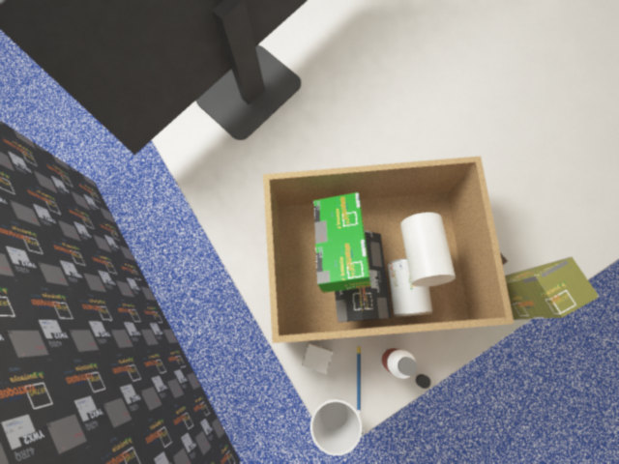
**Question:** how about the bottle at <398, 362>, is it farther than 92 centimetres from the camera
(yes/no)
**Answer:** no

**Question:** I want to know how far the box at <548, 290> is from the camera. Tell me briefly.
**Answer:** Around 60.4 centimetres.

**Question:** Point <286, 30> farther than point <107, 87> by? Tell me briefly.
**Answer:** By about 36.7 centimetres.

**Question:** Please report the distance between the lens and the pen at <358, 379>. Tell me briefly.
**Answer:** Looks like 79.2 centimetres.

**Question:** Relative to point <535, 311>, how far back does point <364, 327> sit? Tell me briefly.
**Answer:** 16.2 centimetres.

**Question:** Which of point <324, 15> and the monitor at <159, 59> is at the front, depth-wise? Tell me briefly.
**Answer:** The monitor at <159, 59> is closest.

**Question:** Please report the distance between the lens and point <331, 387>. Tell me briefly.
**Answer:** Somewhere near 79.7 centimetres.

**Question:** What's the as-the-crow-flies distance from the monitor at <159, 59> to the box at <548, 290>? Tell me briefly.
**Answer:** Around 73.0 centimetres.

